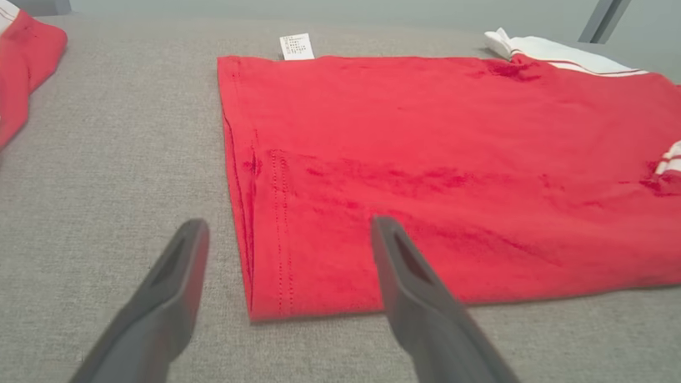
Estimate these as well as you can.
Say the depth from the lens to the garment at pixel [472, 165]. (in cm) 27.2 cm
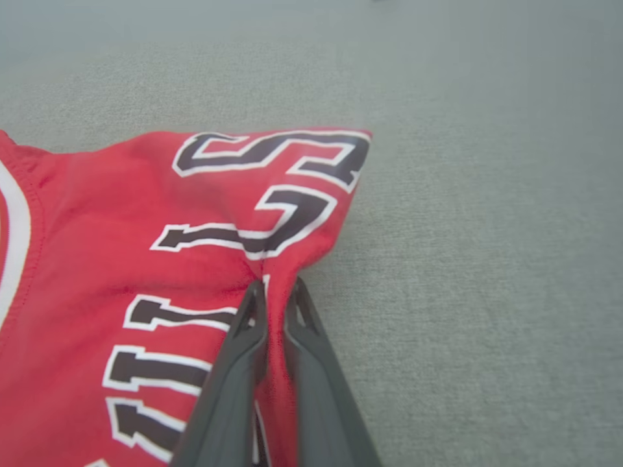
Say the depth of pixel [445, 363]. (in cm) 11.9 cm
